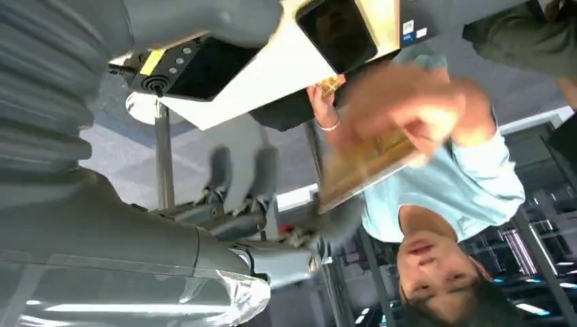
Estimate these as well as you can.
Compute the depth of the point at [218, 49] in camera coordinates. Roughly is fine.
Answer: 39 centimetres
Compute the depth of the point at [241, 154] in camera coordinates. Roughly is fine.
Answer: 120 centimetres
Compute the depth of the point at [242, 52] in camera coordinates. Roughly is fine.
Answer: 42 centimetres
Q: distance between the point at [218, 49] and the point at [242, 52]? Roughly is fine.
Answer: 4 centimetres
